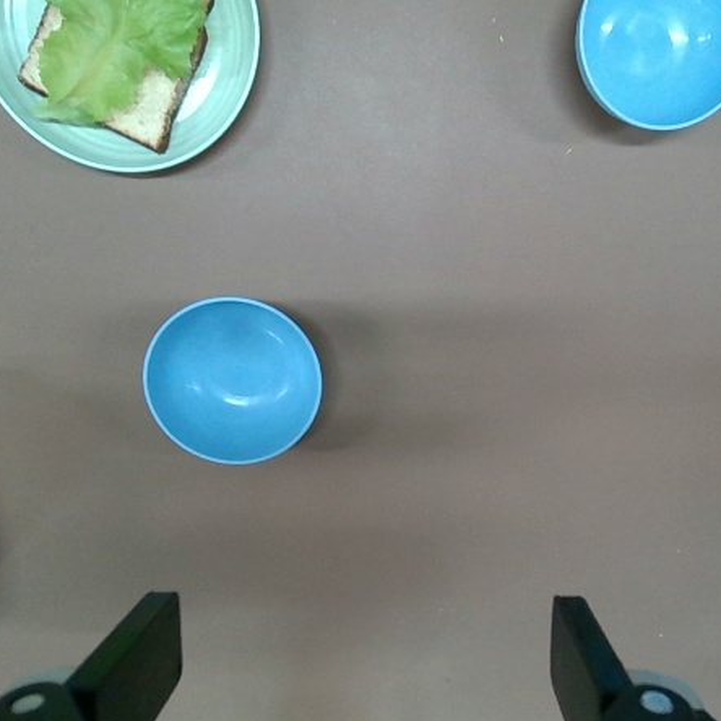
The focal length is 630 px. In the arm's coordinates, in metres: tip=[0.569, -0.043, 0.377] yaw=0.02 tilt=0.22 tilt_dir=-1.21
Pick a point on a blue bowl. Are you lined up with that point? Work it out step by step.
Blue bowl: at (233, 371)
Where the gripper would land: (362, 312)
Gap right in the picture ≈ -0.110 m
Gap up in the picture ≈ -0.044 m
Picture right, in the arm's axes = (cos(yaw), sin(yaw)) = (cos(0.02), sin(0.02)) = (1.000, 0.020)
Picture up, in the arm's axes = (-sin(yaw), cos(yaw)) = (-0.020, 1.000)
Move = gap right · picture right + gap up · picture up = -0.110 · (1.000, 0.020) + (-0.044) · (-0.020, 1.000) = (-0.109, -0.046) m
Target = tip + move = (0.569, -0.043) + (-0.109, -0.046) = (0.460, -0.089) m
Distance to move = √((-0.109)² + (-0.046)²) = 0.118 m
Lined up (within 0.02 m)? 0.118 ≥ 0.02, so no
